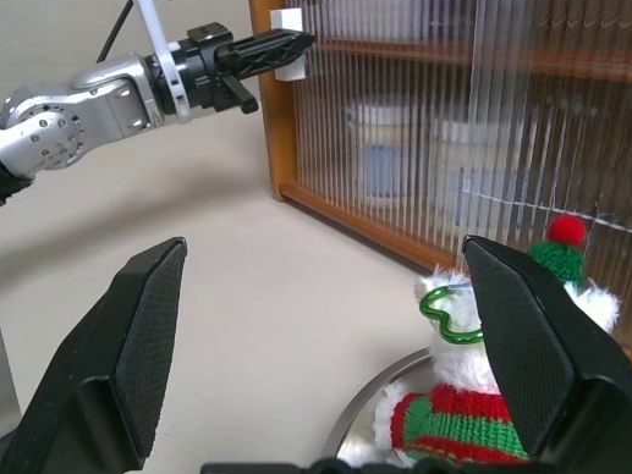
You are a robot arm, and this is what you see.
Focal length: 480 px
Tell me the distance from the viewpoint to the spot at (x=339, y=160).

391 mm.

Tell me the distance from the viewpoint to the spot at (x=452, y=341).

168 mm.

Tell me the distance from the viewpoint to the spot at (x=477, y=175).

290 mm.

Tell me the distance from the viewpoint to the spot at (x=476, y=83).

266 mm.

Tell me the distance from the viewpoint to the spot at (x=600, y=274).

258 mm.

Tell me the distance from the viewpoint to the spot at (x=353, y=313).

333 mm.

